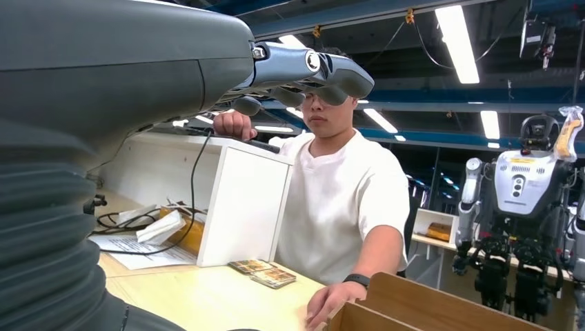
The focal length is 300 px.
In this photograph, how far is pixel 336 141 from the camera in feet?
2.822

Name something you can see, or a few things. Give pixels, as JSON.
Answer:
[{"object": "cards", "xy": [264, 272]}]

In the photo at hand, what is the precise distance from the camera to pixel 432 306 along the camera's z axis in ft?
0.617

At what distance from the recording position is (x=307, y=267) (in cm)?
81.5

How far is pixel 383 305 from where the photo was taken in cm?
20.3

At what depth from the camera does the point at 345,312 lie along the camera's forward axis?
0.187m

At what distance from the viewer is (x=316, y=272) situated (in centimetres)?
80.3

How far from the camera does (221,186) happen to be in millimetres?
550
